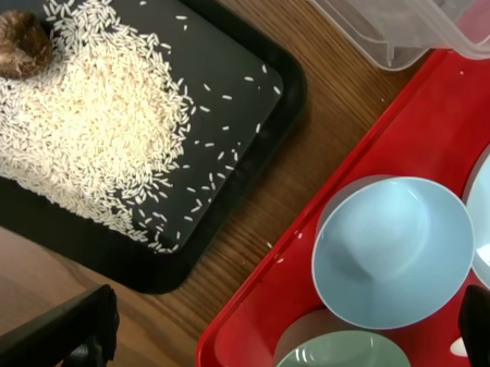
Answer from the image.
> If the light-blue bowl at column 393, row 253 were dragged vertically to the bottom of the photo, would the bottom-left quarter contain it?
No.
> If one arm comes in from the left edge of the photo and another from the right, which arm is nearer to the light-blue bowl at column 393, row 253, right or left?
Right.
